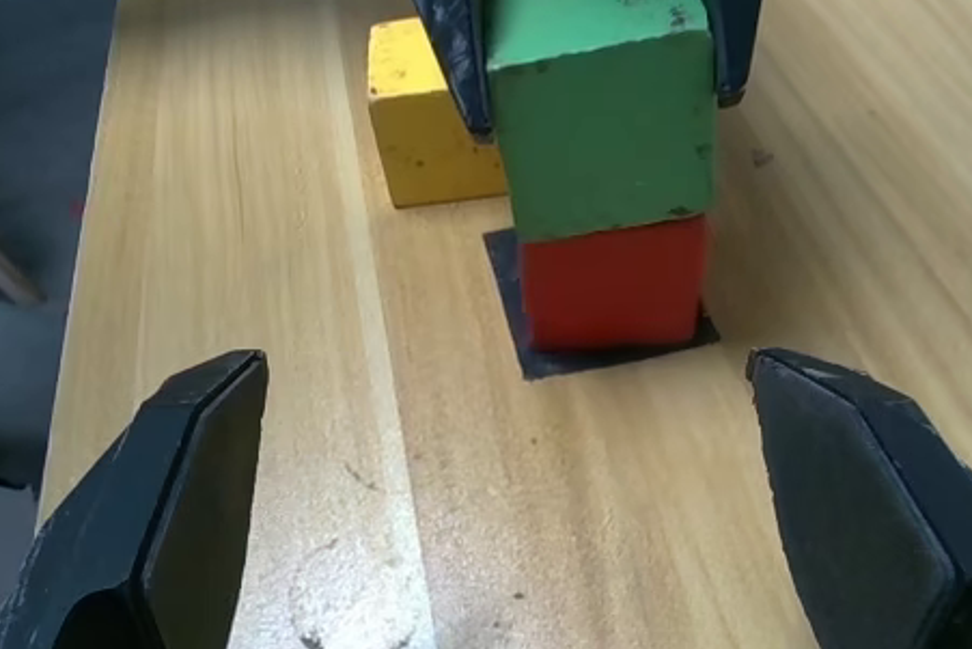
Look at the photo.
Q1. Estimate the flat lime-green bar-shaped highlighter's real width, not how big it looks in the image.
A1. I don't see any flat lime-green bar-shaped highlighter in this image.

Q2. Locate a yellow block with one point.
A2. (427, 119)

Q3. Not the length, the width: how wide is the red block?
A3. The red block: about 41 millimetres.

